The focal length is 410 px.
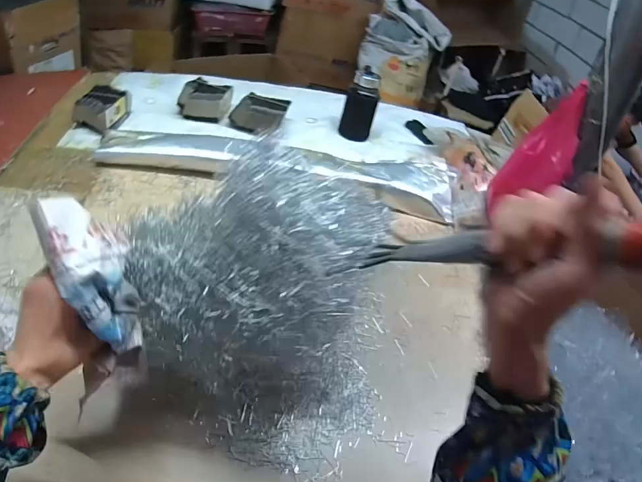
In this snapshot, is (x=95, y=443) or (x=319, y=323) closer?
(x=95, y=443)

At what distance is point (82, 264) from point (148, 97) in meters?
0.835

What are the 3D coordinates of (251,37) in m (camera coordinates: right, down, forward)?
(-0.354, -1.170, 2.099)

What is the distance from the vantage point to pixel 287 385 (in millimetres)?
504

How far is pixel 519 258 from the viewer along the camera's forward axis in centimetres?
22.2

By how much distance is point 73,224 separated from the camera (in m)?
0.269

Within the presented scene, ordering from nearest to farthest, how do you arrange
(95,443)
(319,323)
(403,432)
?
1. (95,443)
2. (403,432)
3. (319,323)

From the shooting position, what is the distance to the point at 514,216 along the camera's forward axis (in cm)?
22.5

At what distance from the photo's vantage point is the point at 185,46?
2140mm

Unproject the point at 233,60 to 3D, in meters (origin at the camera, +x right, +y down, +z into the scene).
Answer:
(-0.378, -0.854, 1.743)

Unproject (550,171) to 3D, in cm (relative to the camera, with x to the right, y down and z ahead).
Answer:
(39.1, -12.7, 60.7)

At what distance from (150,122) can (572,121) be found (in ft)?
2.835

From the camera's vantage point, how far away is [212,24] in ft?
6.425

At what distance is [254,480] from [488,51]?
2.566m

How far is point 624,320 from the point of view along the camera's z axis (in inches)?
28.03

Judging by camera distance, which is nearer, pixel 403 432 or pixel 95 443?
pixel 95 443

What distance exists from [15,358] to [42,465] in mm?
218

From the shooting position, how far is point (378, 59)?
6.158 feet

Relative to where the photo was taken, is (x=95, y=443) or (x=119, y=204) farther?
(x=119, y=204)

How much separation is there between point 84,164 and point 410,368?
72.6 cm

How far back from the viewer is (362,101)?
949mm

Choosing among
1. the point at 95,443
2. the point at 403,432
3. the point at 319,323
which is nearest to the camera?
the point at 95,443

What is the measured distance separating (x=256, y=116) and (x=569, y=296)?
0.803 meters
